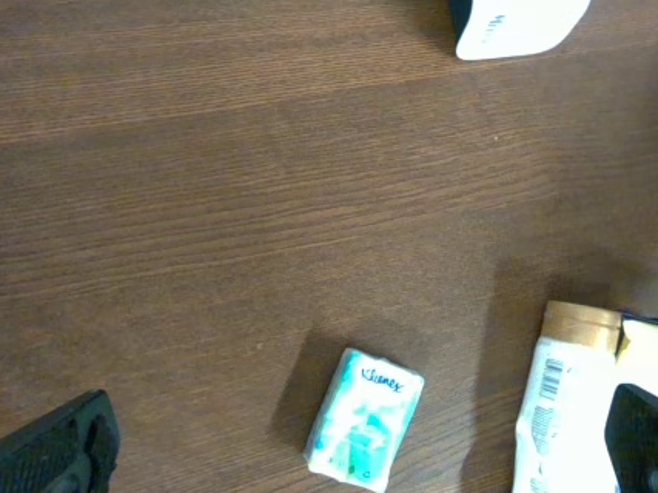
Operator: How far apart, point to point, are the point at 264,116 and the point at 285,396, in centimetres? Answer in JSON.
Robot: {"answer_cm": 19.1}
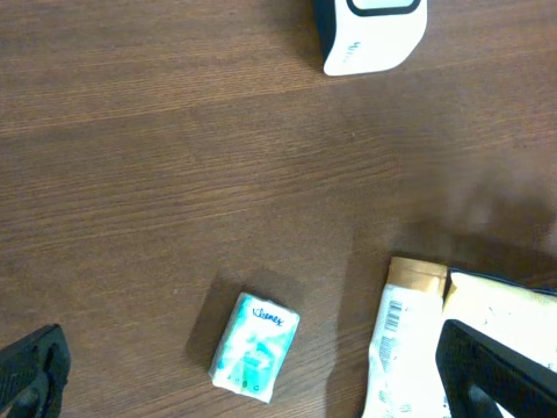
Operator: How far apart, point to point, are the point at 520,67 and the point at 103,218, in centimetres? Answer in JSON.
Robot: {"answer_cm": 48.2}
